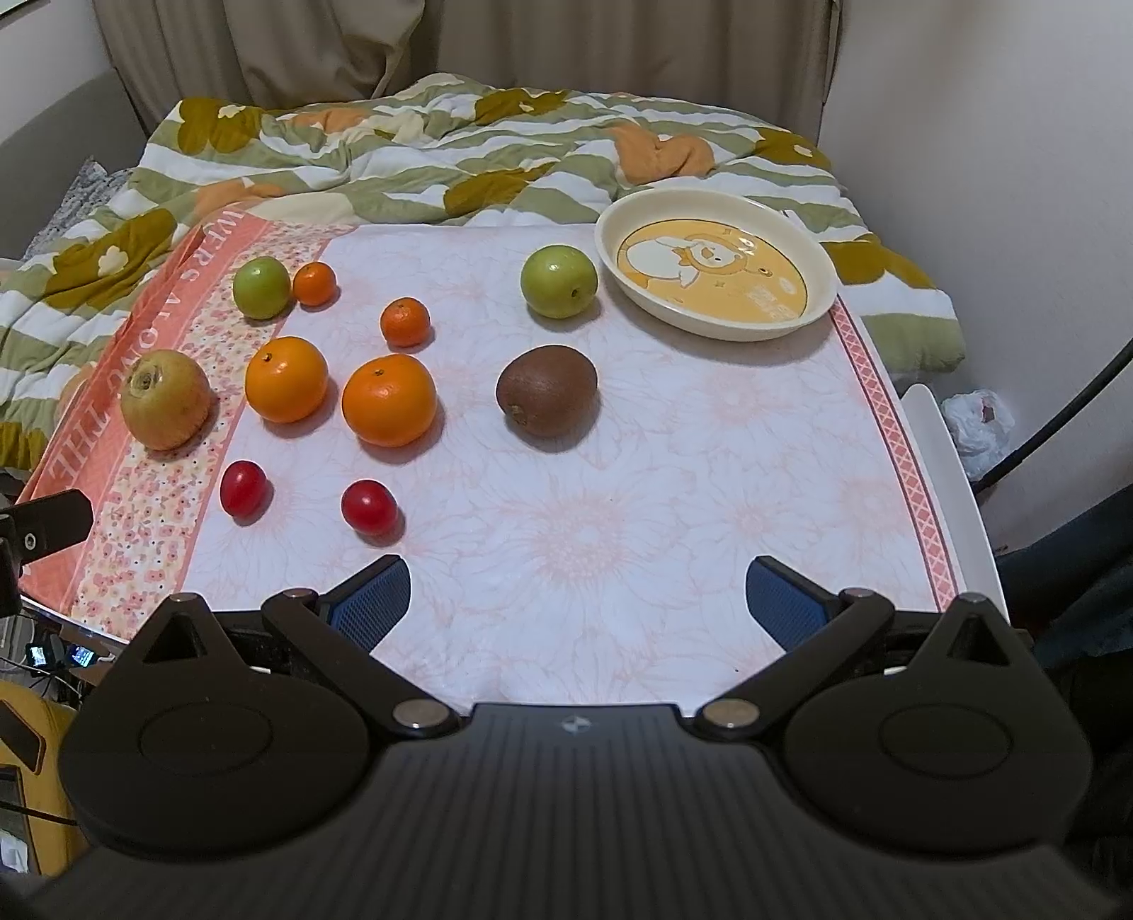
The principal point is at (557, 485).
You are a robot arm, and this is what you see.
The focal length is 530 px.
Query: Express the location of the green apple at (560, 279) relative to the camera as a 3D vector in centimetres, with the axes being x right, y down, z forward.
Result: -0.9, -10.7, 35.0
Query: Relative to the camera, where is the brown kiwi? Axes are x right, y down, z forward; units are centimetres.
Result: -1.3, -2.5, 29.6
